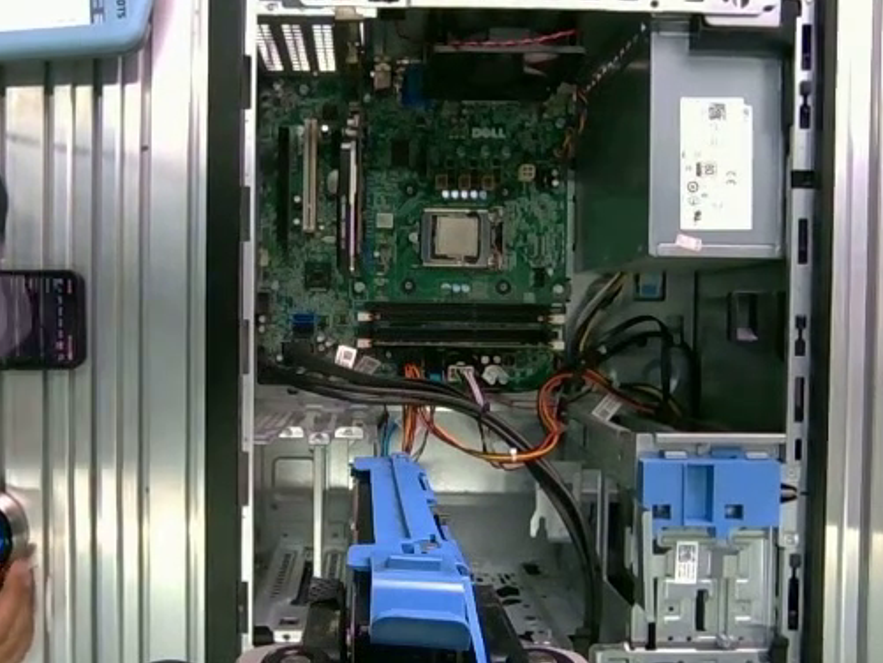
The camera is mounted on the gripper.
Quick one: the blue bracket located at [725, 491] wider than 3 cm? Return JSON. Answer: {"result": true}
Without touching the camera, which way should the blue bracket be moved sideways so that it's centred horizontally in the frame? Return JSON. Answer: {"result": "left"}
